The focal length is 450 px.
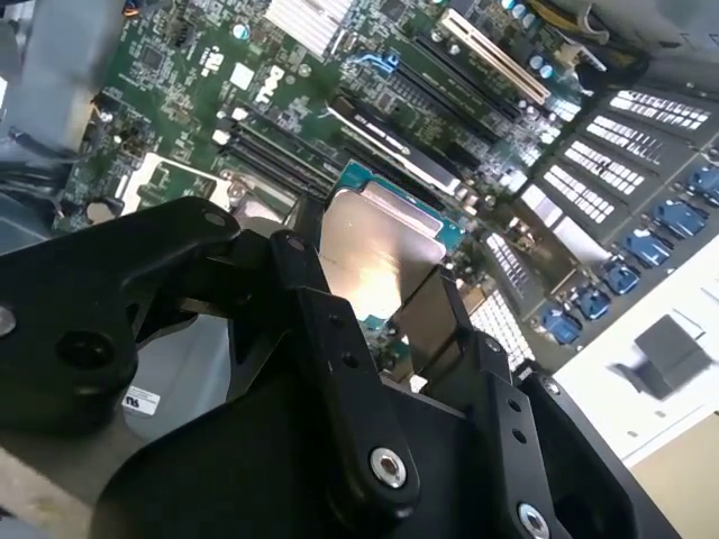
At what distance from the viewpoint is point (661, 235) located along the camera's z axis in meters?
0.224

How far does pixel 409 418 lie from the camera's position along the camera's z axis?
0.082 meters

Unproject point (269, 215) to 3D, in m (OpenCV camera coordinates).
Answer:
(-0.069, -0.041, 0.341)

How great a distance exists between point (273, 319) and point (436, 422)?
3.9cm

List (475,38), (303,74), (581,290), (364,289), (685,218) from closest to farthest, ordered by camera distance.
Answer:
(364,289), (685,218), (581,290), (475,38), (303,74)

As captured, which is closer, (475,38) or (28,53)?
(475,38)

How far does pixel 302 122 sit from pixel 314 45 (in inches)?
2.00

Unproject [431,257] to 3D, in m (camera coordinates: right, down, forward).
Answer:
(0.024, -0.004, 0.146)

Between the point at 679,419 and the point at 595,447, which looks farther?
the point at 679,419

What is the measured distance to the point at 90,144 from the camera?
315 millimetres

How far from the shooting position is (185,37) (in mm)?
279

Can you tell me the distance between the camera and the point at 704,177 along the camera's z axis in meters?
0.213

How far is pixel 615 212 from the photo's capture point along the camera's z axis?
0.243 meters

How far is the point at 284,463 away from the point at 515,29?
11.88 inches

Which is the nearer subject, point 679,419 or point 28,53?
point 28,53

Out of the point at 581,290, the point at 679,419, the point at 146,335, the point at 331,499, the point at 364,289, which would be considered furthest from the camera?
the point at 679,419

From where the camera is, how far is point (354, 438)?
0.063 m

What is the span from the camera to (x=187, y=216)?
99 mm

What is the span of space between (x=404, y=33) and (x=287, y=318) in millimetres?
256

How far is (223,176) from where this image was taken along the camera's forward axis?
1.069ft

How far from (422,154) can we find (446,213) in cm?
10.1

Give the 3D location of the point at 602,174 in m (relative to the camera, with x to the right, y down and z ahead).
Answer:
(0.147, -0.057, 0.266)

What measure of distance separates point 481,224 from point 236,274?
28.3cm
